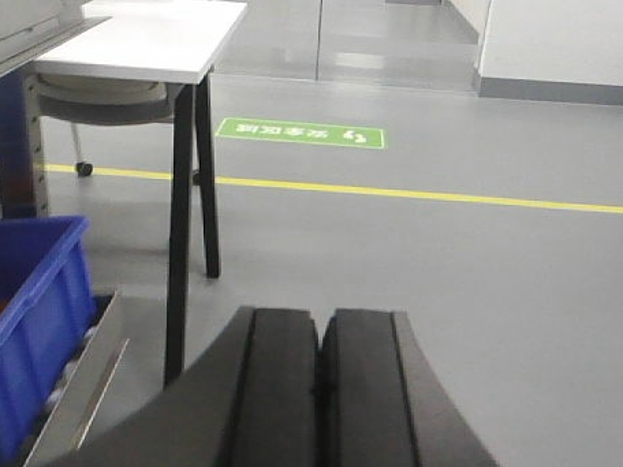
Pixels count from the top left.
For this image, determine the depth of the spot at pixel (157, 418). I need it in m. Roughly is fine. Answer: 0.09 metres
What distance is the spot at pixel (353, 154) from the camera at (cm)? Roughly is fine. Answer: 296 centimetres
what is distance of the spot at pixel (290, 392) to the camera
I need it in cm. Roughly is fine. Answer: 10 centimetres
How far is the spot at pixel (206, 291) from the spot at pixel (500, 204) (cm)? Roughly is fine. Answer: 124 centimetres
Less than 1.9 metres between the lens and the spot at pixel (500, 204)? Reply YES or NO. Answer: NO
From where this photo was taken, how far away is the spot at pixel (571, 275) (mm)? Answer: 2080 millimetres
